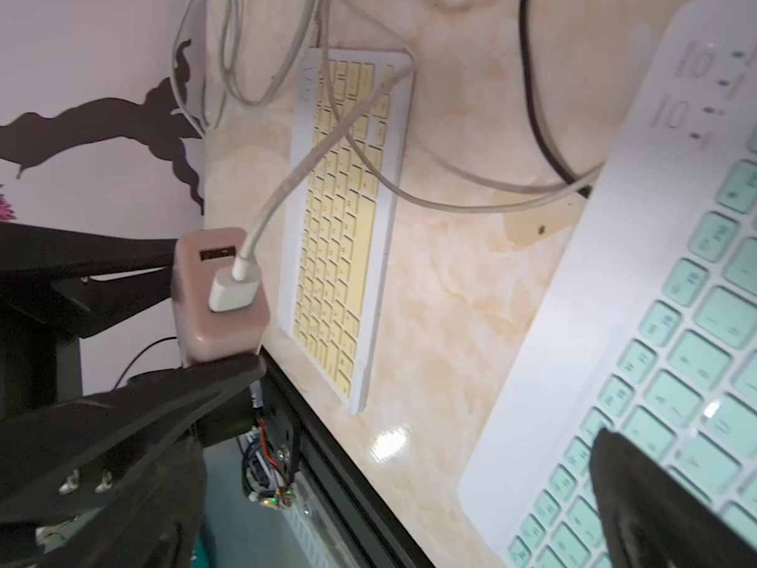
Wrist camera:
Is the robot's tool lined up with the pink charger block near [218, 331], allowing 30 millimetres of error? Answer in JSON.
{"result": false}
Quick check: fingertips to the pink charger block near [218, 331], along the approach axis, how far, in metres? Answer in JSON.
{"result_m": 0.046}
